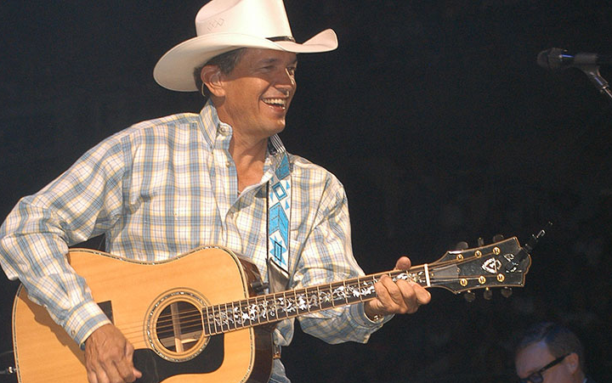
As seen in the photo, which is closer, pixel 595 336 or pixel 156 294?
pixel 156 294

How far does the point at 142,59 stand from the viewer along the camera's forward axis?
8.98 m

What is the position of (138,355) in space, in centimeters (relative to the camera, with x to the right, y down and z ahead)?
(-65, 63, 604)

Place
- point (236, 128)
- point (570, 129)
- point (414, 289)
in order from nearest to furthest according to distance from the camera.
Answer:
point (414, 289)
point (236, 128)
point (570, 129)

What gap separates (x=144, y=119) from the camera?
29.6 ft

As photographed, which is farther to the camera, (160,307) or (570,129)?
(570,129)

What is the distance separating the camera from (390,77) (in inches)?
348

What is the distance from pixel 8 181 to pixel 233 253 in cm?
323

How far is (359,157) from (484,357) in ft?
4.38

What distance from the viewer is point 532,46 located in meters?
8.54

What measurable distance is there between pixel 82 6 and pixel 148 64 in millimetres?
494

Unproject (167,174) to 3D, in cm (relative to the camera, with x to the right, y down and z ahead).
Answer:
(-60, -7, 680)

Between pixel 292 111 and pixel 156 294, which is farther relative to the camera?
pixel 292 111

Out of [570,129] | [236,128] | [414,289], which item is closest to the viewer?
[414,289]

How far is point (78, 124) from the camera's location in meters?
8.97

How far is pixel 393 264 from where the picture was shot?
887cm

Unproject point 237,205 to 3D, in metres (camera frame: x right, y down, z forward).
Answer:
(-0.30, 0.06, 6.89)

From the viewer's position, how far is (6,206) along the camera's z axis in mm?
8948

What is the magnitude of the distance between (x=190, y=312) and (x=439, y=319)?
3.03 m

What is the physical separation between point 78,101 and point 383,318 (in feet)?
10.4

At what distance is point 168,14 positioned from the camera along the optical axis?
8.93 meters

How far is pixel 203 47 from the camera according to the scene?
697 cm

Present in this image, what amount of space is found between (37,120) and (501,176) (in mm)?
2657
